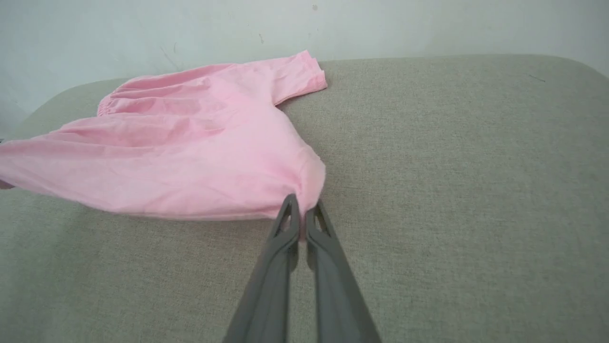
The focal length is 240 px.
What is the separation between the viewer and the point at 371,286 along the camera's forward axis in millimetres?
176

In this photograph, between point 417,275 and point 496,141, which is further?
point 496,141

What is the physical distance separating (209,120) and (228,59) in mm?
362

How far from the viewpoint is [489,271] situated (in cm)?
16.9

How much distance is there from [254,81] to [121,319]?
31.0 cm

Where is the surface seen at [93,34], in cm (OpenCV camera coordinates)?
(-53.8, -35.2, 58.0)

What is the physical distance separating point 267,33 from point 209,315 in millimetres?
520

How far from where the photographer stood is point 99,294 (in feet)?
0.684

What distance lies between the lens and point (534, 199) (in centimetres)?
19.4

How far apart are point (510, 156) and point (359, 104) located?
165 mm

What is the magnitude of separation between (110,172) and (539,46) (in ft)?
2.299

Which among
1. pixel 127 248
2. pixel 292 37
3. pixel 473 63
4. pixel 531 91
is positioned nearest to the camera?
pixel 127 248

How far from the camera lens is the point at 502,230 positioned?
18.3 centimetres

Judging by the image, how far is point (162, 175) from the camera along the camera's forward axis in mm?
209

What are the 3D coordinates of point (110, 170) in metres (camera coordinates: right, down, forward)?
(-0.178, -0.001, 0.215)

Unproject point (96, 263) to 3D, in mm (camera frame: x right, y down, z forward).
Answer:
(-202, 91, 225)

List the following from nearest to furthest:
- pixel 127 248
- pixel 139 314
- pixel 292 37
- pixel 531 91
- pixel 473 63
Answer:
pixel 139 314
pixel 127 248
pixel 531 91
pixel 473 63
pixel 292 37

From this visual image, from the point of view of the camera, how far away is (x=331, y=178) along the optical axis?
23.1cm

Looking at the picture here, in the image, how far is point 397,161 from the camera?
0.767 feet

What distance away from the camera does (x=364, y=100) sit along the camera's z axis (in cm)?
30.2

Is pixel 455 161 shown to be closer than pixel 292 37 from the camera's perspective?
Yes

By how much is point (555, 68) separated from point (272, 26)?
0.485m

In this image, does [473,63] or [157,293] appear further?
[473,63]
